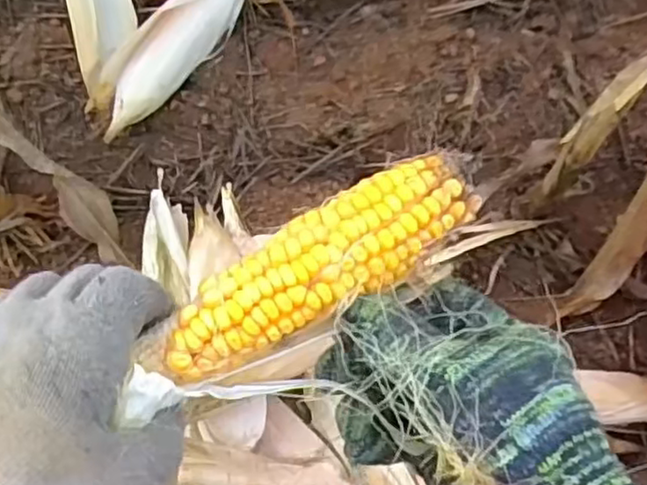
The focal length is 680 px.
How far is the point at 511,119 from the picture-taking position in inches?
35.02

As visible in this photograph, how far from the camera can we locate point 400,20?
95.0 cm

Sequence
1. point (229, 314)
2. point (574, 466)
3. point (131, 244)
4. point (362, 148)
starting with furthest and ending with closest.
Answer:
point (362, 148), point (131, 244), point (229, 314), point (574, 466)

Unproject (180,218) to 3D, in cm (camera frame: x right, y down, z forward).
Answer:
(-15.9, -2.7, 74.2)

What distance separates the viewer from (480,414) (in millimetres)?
237

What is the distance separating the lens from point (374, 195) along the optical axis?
0.273 metres

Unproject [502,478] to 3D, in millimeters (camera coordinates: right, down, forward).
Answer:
(59, 79, 228)

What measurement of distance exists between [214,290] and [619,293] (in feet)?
2.125

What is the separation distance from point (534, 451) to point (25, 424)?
0.171 meters

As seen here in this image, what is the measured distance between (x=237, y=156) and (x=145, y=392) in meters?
0.589

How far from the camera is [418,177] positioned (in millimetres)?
275

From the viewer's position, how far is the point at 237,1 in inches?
34.63

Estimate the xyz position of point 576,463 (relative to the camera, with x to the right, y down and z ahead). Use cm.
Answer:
(8.4, 7.4, 23.3)

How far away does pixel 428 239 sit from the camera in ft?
0.896

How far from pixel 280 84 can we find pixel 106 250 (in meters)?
0.316

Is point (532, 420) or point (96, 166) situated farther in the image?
point (96, 166)

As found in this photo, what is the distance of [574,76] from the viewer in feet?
2.996

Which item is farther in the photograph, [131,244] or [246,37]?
[246,37]

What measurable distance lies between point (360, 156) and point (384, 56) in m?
0.150

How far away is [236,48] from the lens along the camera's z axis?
2.927 ft

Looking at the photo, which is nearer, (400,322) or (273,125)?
(400,322)

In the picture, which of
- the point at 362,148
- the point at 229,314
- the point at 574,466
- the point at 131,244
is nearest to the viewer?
the point at 574,466

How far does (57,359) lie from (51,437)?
0.027 metres
